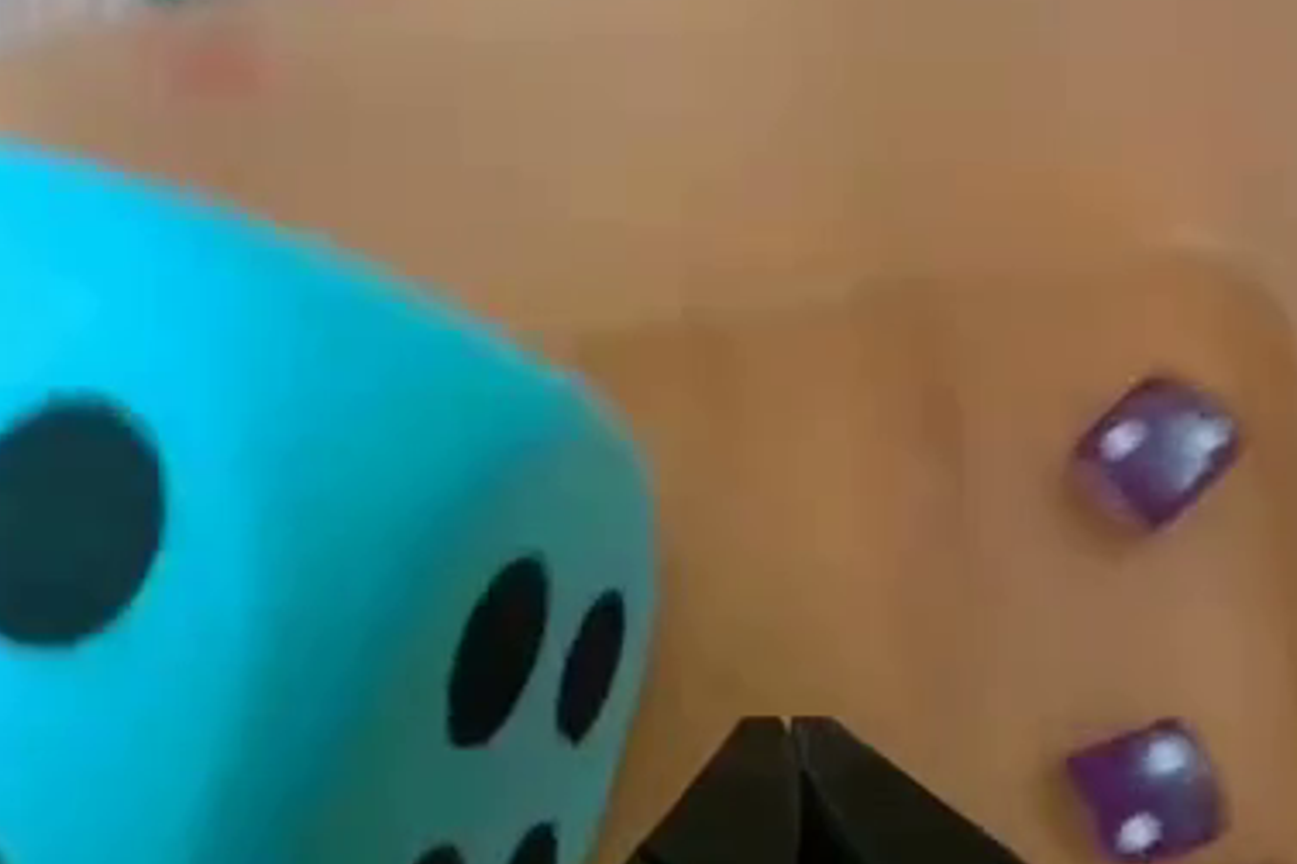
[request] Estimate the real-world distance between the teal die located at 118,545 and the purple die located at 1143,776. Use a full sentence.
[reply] The vector from the teal die located at 118,545 to the purple die located at 1143,776 has a length of 4.2 inches.
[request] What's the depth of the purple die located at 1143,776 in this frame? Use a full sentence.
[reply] The distance from the camera to the purple die located at 1143,776 comes out to 5.0 inches.
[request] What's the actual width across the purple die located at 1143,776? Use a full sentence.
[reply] Edge to edge, the purple die located at 1143,776 spans 0.6 inches.
